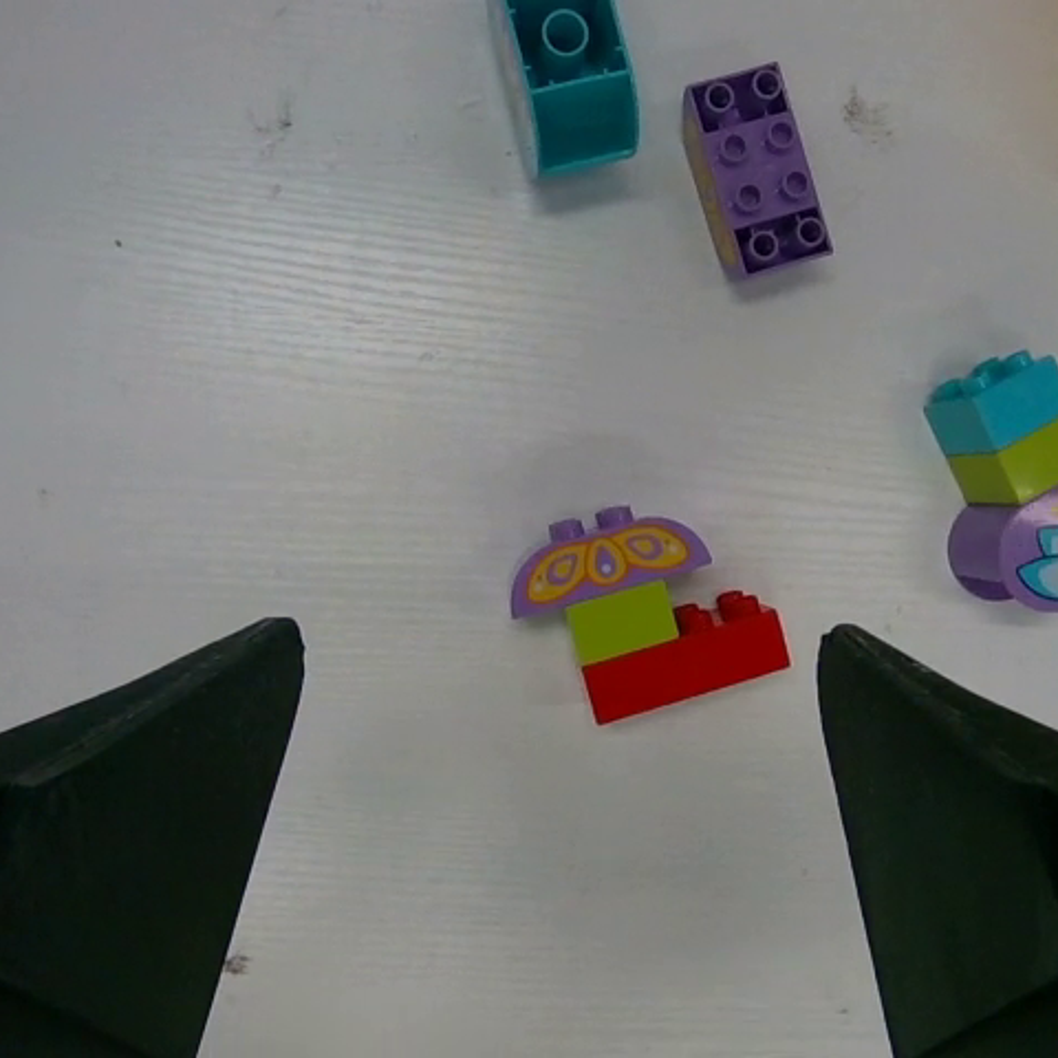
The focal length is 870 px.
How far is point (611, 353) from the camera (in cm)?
28.7
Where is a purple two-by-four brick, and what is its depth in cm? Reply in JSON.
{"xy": [741, 115], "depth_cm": 27.7}
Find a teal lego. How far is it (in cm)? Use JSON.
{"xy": [565, 65], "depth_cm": 24.3}
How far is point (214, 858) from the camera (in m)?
0.117
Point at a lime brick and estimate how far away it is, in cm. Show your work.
Pixel: (633, 618)
Edges: (574, 637), (671, 609)
Size in the image = √((671 - 574)² + (637 - 609)²) = 101 px
True size ≈ 3.1 cm
Distance from the camera = focal length · true size / size in the image = 870 · 3.1 / 101 = 26.7 cm
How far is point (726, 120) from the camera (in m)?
0.273
